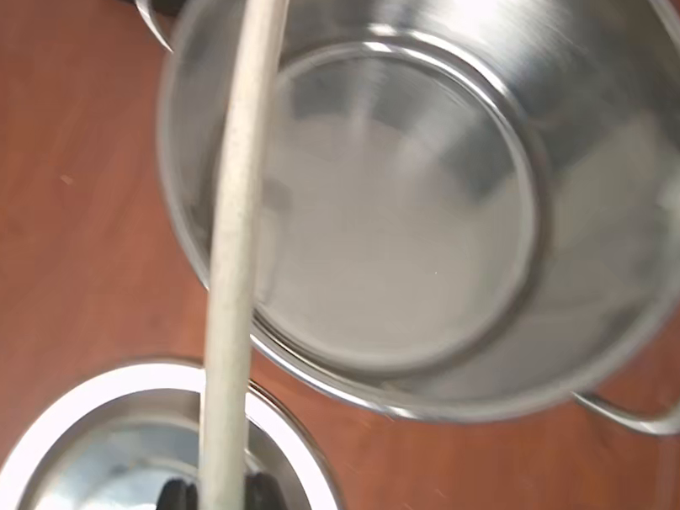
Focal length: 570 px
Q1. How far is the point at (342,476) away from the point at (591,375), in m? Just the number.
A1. 0.211

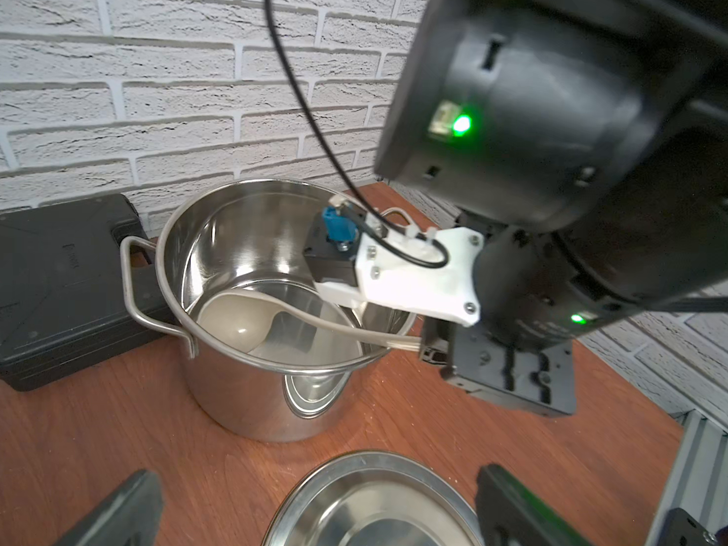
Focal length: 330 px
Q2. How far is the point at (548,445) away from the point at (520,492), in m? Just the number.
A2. 0.469

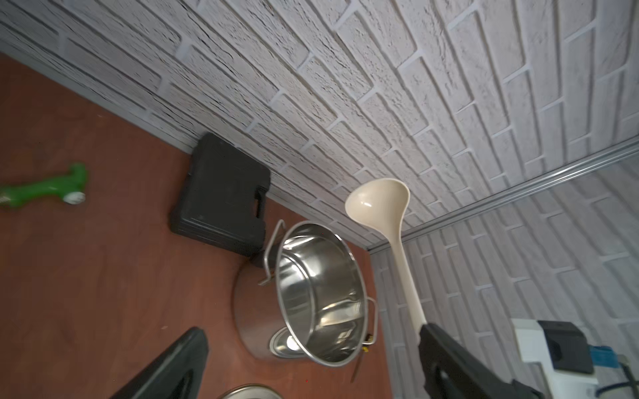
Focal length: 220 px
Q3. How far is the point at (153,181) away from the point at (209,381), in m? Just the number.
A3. 0.366

